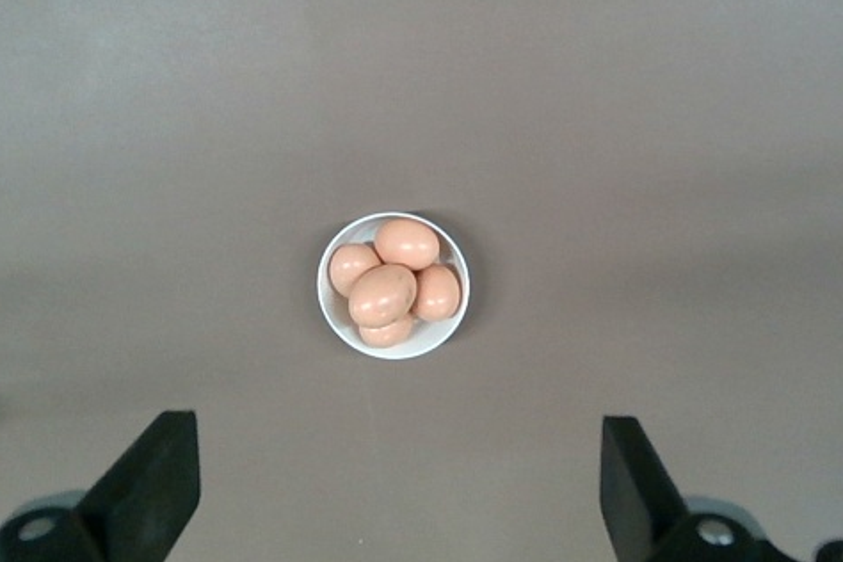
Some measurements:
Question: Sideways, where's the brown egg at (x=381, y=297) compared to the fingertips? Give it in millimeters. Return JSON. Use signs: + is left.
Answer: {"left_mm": 37}

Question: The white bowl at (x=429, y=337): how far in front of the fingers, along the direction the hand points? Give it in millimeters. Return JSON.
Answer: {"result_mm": 375}

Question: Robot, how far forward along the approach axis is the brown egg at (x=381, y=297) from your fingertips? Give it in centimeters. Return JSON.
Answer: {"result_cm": 34.2}

